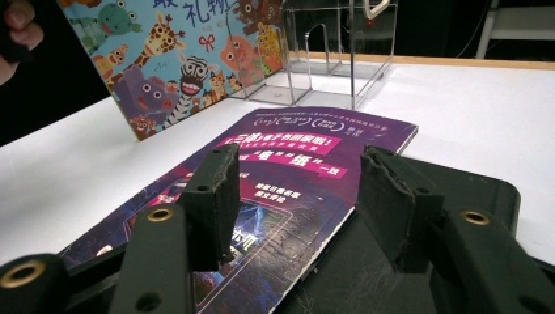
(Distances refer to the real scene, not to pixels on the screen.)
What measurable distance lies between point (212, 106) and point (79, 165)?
0.599 ft

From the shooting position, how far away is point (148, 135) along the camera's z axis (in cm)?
36.4

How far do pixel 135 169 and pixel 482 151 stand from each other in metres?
0.34

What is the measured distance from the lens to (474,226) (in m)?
0.06

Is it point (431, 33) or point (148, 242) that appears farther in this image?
point (431, 33)

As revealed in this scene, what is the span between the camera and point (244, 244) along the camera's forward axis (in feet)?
0.52

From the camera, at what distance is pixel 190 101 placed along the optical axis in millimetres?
387

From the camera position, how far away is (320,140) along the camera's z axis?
224 mm

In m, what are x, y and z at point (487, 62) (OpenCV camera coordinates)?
(0.282, -0.127, 0.378)

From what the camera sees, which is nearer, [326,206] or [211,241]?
[211,241]

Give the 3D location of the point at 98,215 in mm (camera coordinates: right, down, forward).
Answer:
(-166, 55, 264)

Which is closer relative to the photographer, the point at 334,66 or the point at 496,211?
the point at 496,211

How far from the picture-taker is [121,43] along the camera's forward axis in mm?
313

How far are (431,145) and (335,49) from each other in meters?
0.23

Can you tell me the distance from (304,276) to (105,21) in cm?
32.2

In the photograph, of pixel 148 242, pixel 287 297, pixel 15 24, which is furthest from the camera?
pixel 15 24

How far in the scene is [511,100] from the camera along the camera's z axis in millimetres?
296

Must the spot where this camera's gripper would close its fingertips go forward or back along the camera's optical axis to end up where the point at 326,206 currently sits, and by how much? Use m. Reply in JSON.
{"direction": "forward", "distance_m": 0.055}

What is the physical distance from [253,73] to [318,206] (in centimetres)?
30.2

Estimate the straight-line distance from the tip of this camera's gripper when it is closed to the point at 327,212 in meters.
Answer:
0.06

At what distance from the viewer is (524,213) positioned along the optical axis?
0.623 ft

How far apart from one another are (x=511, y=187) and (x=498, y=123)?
0.14 metres

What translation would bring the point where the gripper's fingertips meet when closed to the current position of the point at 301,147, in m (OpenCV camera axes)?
(0.011, -0.014, 0.110)

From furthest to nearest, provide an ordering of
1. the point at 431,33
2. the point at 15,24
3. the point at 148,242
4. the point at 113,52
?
1. the point at 431,33
2. the point at 113,52
3. the point at 15,24
4. the point at 148,242

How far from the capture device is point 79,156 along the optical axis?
1.190ft

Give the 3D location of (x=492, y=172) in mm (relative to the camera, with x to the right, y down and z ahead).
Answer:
(171, 12, 223)

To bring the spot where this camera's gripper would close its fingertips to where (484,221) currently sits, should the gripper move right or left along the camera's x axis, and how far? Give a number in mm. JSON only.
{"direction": "right", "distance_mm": 39}
